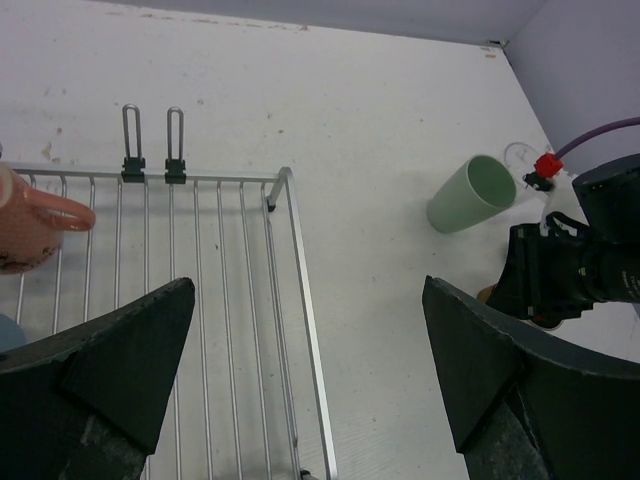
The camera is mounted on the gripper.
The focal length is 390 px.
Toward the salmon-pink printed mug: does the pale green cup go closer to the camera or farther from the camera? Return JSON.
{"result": "closer"}
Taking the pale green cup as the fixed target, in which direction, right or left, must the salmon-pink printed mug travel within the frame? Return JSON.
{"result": "right"}
